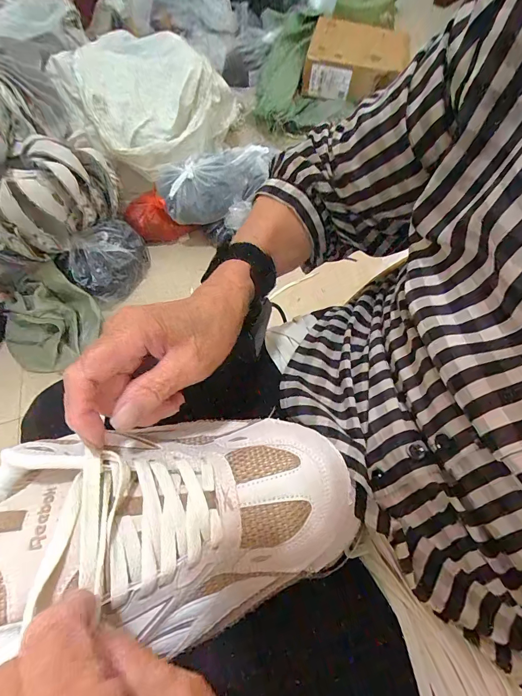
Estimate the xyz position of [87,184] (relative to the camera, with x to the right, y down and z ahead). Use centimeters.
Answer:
(-43.5, -40.9, 87.9)

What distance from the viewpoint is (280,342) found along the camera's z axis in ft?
1.184

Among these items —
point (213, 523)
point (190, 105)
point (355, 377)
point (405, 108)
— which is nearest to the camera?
point (213, 523)

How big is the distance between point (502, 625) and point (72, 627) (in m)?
0.244

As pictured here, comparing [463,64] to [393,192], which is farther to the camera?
[393,192]

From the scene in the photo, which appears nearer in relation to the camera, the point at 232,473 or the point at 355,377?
the point at 232,473

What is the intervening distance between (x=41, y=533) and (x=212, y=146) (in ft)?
4.212

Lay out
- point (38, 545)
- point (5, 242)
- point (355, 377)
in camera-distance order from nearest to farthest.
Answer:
1. point (38, 545)
2. point (355, 377)
3. point (5, 242)

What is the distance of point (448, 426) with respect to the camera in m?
0.216

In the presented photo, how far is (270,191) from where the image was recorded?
316 mm

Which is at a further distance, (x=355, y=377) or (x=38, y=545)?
(x=355, y=377)

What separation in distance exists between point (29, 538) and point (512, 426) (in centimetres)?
24.1

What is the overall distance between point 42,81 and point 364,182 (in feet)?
3.956

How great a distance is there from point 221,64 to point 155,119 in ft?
2.359

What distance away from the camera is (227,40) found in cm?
123.6

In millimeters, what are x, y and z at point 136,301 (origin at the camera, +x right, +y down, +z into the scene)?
(-358, -135, 1009)

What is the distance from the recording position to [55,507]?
0.615 ft

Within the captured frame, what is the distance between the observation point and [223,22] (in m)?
1.354

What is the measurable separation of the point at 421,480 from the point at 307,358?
0.481 ft

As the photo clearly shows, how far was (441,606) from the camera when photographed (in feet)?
0.731

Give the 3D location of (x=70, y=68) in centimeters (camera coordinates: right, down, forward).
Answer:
(-52.7, -77.1, 97.0)

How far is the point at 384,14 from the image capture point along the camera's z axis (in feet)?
4.380

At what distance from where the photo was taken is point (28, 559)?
0.168 meters
